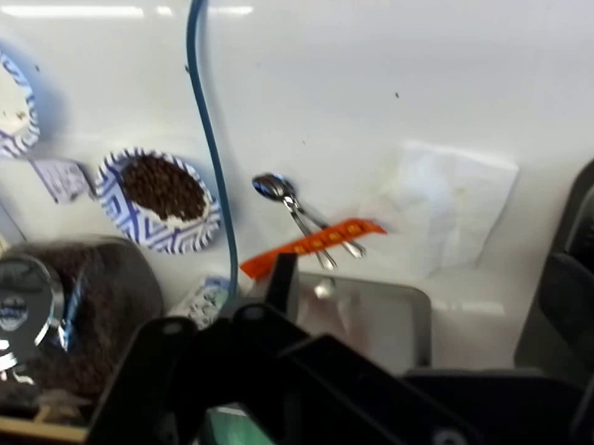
Q: Point to a patterned bowl, then give the depth in cm. If it isn't there, say 'missing'.
A: [148, 227], 60.2 centimetres
Q: Estimate the camera's range to the orange packet. Tell me briefly. If it isn't there, say 'missing'.
A: 55.7 centimetres from the camera.
